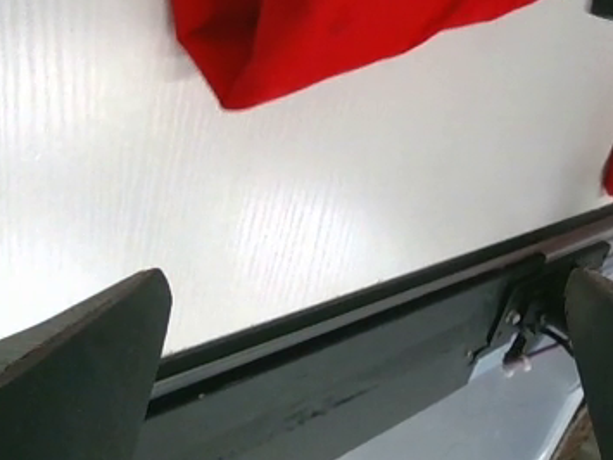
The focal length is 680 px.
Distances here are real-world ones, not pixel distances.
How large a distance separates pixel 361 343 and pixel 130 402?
1.138ft

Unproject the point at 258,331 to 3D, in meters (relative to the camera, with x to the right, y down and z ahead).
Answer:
(-0.028, 0.057, 0.390)

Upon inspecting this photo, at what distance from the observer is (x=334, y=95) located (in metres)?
0.326

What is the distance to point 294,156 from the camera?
33.2 cm

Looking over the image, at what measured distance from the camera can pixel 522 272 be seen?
0.594 meters

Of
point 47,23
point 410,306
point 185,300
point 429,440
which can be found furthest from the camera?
point 429,440

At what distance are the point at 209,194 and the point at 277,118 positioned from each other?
0.046 metres

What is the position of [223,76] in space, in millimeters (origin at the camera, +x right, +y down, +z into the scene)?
(-31, -56, 251)

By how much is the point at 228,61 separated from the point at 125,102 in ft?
0.139

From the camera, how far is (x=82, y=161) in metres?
0.260

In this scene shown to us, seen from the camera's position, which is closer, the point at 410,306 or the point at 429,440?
the point at 410,306

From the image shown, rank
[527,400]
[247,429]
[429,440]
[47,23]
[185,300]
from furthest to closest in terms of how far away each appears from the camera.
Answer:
[527,400], [429,440], [247,429], [185,300], [47,23]

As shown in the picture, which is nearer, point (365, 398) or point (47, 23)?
point (47, 23)

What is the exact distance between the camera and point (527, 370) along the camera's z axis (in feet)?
2.452

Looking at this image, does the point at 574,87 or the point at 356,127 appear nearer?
the point at 356,127

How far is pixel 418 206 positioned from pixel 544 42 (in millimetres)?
135

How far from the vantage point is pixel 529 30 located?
407mm

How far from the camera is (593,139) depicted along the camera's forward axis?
0.558 meters

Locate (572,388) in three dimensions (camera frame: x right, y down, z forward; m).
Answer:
(0.371, 0.223, 0.938)

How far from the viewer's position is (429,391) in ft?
1.927

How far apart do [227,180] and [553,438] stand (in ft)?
2.935

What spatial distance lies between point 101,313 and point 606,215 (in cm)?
66.8

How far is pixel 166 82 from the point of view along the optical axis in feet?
0.870
